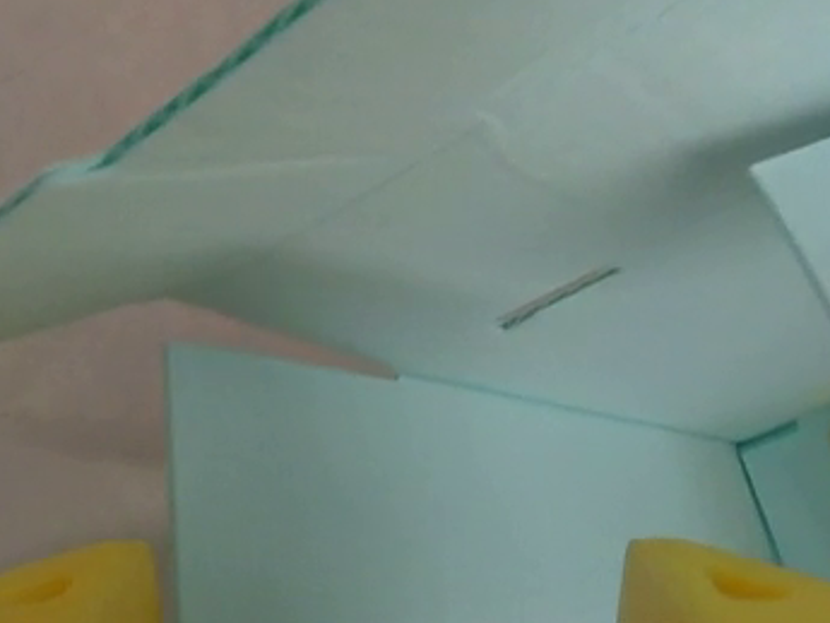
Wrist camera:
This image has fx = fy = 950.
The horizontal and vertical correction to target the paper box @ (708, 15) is 3 cm to the right and 5 cm up.
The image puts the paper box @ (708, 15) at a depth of 8 cm.
